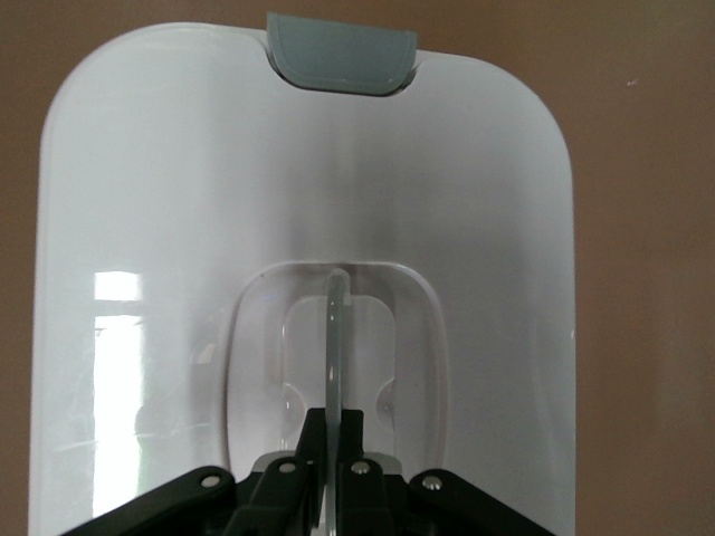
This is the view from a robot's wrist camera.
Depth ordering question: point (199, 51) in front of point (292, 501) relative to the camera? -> No
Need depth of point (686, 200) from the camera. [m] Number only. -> 0.413
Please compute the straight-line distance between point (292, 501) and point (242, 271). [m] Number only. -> 0.113
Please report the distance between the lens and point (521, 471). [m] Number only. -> 0.207
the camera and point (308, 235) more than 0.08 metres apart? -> Yes
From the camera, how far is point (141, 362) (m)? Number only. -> 0.180
